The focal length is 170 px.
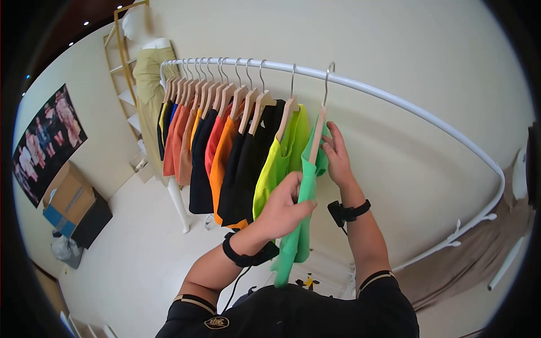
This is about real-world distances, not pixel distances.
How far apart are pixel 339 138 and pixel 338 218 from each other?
0.680 feet

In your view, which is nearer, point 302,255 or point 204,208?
point 302,255

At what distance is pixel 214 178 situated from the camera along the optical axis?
422 mm

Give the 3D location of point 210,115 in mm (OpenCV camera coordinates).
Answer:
(-182, -140, 442)

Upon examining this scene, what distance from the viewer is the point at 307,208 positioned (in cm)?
24.4

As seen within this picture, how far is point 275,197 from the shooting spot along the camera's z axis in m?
0.265

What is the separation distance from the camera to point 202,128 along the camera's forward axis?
43.0 centimetres

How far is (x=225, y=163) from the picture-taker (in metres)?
0.412

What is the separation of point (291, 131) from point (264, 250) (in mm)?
334

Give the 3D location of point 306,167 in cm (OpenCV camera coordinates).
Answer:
(4.8, 0.3, 27.9)

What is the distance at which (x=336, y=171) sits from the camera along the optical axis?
37.6 cm

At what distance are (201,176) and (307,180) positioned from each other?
0.319 metres

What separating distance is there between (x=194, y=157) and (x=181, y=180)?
0.552ft

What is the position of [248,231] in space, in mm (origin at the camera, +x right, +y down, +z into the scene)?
(-45, 106, 265)

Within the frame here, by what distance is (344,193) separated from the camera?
1.274ft

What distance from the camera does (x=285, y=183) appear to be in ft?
0.887

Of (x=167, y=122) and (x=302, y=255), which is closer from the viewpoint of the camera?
(x=302, y=255)

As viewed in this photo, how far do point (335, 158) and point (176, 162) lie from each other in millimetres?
487

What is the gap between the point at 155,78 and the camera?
2.579 ft

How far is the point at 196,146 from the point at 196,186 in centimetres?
13.2
